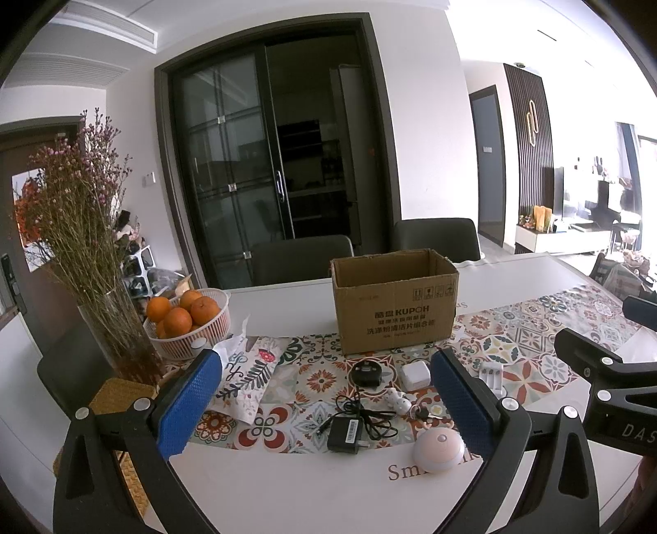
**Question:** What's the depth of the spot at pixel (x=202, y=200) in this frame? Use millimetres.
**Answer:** That's 1626 millimetres.

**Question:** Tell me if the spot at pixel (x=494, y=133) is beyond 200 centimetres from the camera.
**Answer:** Yes.

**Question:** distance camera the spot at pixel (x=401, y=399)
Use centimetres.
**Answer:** 34.3 centimetres, roughly.

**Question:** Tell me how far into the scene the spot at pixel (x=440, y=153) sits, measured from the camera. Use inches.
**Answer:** Estimated at 54.1 inches.

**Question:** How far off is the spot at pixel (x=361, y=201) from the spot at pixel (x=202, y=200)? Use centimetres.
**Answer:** Straight line: 116.2 centimetres.

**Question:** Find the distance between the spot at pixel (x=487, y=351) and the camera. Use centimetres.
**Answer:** Roughly 42.0 centimetres from the viewpoint.

